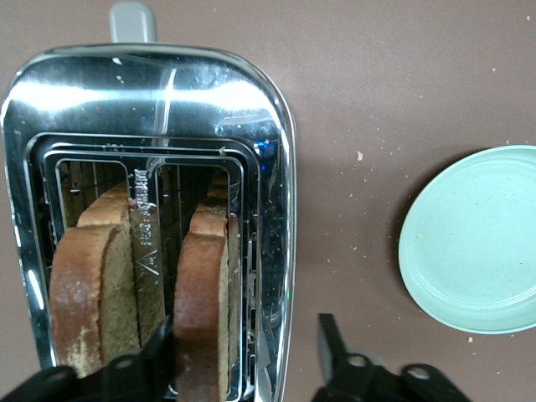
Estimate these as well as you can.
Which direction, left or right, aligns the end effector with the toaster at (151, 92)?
left

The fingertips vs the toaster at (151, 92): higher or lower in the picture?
lower

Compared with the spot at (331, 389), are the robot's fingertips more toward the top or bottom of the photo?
top

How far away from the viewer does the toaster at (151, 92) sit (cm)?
14.8

